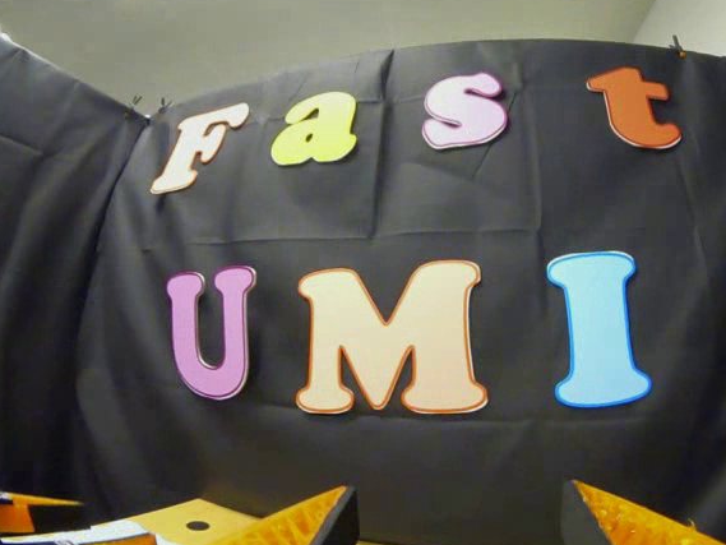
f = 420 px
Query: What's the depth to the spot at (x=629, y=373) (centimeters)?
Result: That's 56.1 centimeters.
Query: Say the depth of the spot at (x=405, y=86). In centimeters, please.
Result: About 92.1 centimeters from the camera.
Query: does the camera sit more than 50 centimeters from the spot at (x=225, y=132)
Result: yes
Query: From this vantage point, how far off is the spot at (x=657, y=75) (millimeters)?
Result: Maybe 681 millimeters.
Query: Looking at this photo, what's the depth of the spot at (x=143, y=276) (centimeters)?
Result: The depth is 99.1 centimeters.
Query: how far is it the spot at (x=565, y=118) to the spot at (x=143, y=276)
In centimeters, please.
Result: Best guess: 111.3 centimeters.
